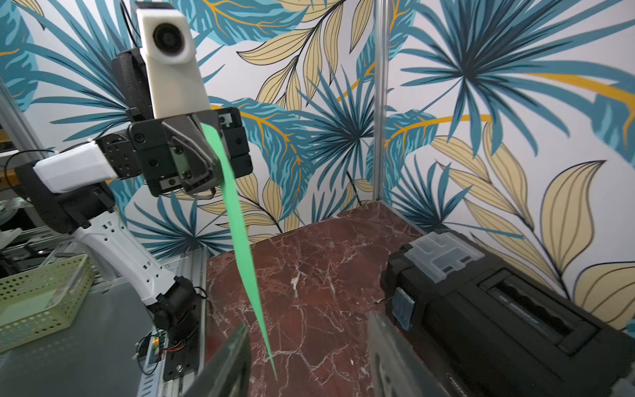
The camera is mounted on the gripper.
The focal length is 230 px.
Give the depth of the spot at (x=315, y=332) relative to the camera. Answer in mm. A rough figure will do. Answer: 553 millimetres
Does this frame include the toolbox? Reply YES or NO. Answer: YES
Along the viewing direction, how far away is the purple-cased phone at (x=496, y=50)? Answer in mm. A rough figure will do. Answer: The camera can't see the purple-cased phone from here.
